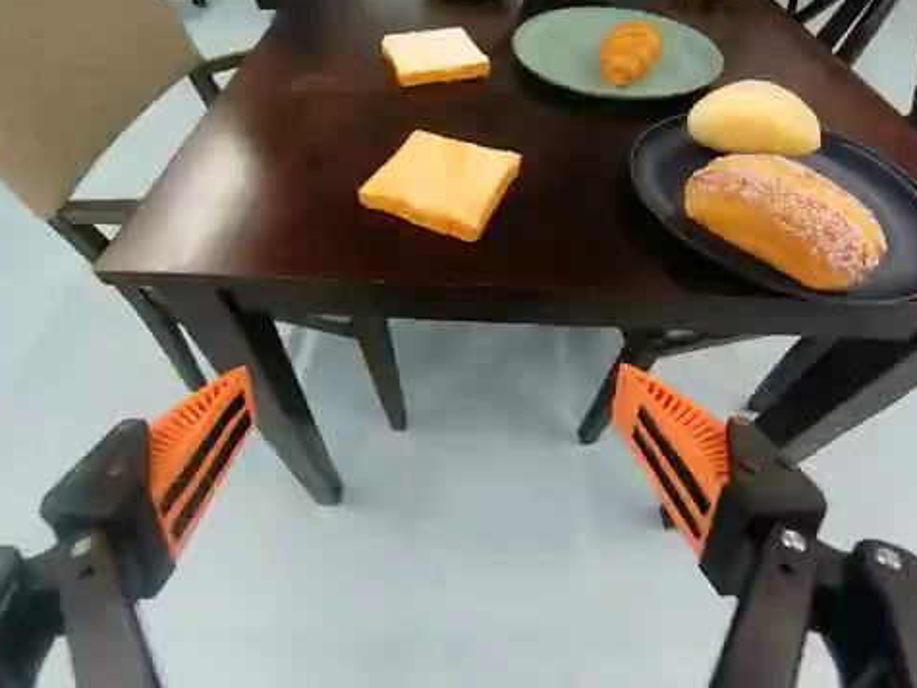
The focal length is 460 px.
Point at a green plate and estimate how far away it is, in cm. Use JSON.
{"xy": [551, 58], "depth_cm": 58.4}
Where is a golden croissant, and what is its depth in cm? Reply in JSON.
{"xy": [630, 51], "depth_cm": 53.1}
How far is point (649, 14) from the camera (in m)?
0.701
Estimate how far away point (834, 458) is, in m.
0.958
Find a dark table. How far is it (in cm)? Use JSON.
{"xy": [309, 194], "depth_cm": 41.9}
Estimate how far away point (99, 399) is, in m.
1.075
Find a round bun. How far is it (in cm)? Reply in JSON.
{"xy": [753, 120], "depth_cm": 41.3}
